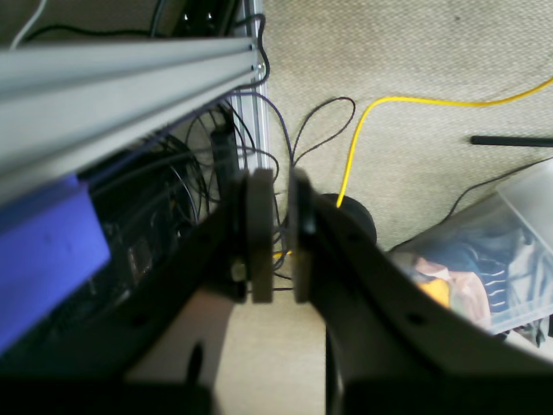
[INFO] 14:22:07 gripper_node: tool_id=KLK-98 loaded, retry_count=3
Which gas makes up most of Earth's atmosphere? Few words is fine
Nitrogen, about 78%
From point (x=333, y=79), how far is the aluminium rail seen at (x=83, y=63), in cm?
48.5
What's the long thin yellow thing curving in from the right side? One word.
Cable
Tell me the distance from the viewpoint to point (x=461, y=105). I need it in cm.
57.0
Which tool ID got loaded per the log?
It's KLK-98
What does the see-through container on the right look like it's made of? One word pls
Plastic
Need the closer of the aluminium rail seen at (x=83, y=63) and point (x=516, y=96) to the camera.
aluminium rail seen at (x=83, y=63)
From the camera's viewpoint, is point (x=333, y=79) closer in than point (x=40, y=248)?
No.
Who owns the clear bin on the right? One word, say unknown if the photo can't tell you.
Unknown
